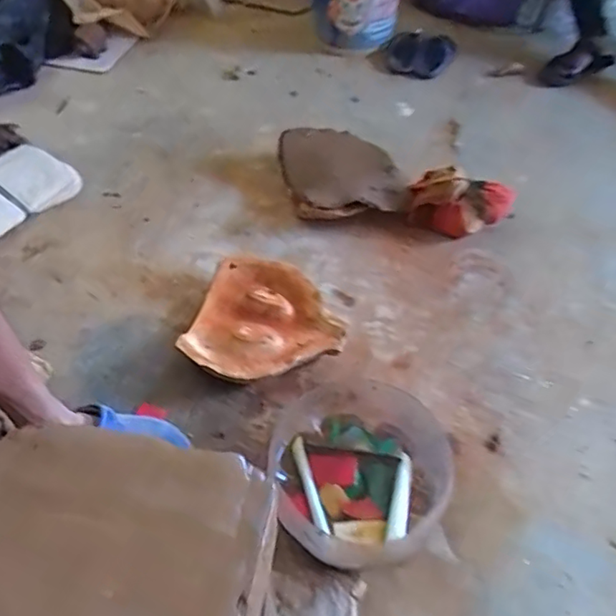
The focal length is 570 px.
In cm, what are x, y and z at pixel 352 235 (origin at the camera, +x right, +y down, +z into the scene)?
(9.4, -15.3, 119.3)

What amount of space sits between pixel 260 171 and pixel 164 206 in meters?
0.239

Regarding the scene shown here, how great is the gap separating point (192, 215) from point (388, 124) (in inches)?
24.64

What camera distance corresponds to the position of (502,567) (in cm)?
75.5

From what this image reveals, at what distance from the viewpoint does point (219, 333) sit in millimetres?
979

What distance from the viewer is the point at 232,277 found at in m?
1.042

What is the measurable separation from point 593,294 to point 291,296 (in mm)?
565

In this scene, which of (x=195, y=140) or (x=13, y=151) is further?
(x=195, y=140)

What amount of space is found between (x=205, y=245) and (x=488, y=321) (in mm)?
568

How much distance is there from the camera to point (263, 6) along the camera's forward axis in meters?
1.791

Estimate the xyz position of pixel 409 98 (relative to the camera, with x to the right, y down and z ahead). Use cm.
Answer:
(27.1, -55.9, 151.3)

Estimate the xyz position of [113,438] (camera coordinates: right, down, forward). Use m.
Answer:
(-0.205, 0.138, 0.598)

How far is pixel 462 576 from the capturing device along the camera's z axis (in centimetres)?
74.9

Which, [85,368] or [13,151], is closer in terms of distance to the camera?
[85,368]

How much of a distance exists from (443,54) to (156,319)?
45.88 inches

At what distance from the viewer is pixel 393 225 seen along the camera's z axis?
46.92 inches

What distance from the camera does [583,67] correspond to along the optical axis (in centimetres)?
160.7

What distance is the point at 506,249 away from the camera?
113.6cm

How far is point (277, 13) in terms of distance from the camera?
1783 mm

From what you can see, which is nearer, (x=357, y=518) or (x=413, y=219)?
(x=357, y=518)

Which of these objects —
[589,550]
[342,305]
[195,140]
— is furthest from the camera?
[195,140]

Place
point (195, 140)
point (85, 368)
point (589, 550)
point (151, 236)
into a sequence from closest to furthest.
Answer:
point (589, 550), point (85, 368), point (151, 236), point (195, 140)

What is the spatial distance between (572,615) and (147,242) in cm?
95.2
